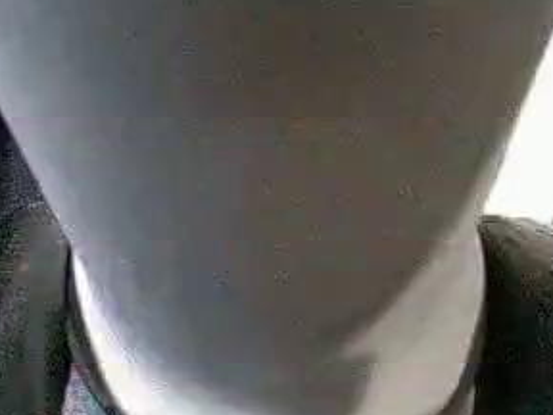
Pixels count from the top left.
Comparing the surface at <408, 410> with the surface at <183, 24>, the nearer to the camera is the surface at <183, 24>.
As the crow flies, the surface at <4, 310> to the surface at <498, 321> is 5.4cm.
The camera is separated from the surface at <288, 339> by 7.4cm.
Measured in 3D, the distance from the surface at <408, 410> to the surface at <288, 339> is 2.2cm.
The picture puts the surface at <498, 321> at a depth of 8.9cm.
The camera sees the surface at <538, 342> at a depth of 8.2cm.
The range from the camera to the surface at <4, 310> is 7.5cm.
The distance of the surface at <183, 24> from the surface at <538, 342> is about 5.5cm.
